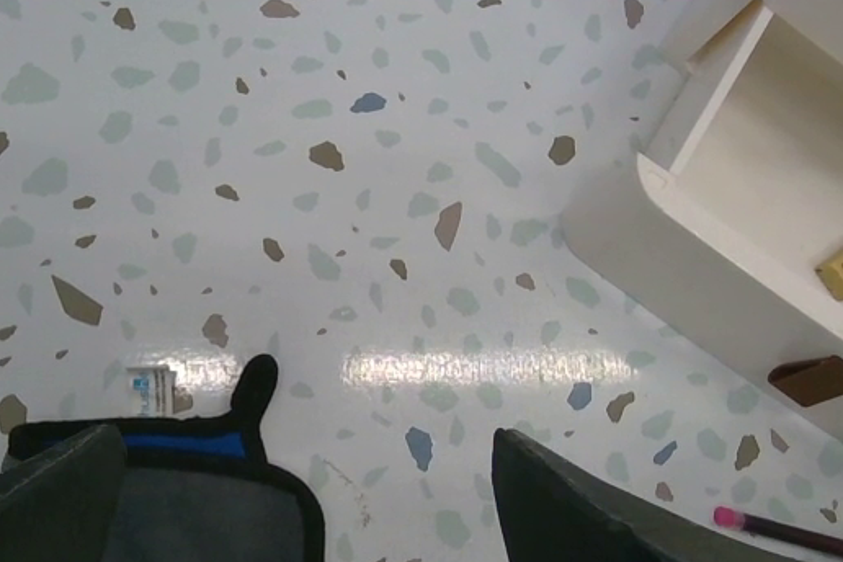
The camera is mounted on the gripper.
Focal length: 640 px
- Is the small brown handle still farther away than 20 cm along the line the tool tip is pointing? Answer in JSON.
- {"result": false}
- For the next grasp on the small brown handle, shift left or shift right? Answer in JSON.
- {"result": "right"}
